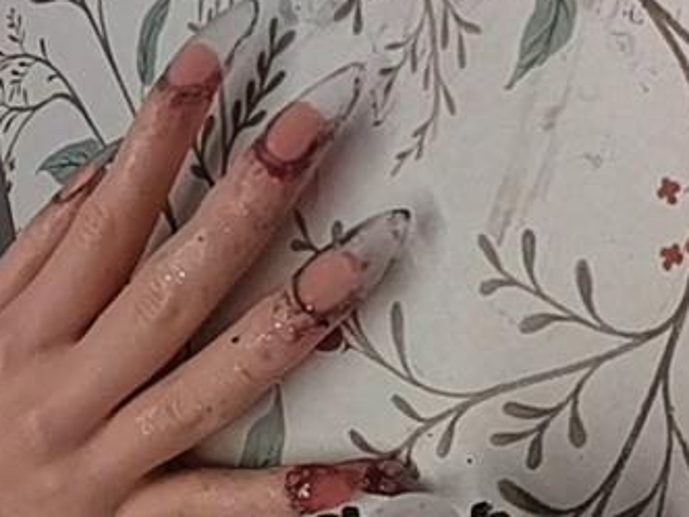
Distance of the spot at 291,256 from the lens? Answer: Around 14.6 cm.
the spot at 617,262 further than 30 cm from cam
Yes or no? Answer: No.
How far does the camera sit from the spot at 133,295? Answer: Around 14.1 cm.
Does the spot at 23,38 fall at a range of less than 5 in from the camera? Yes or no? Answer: No.
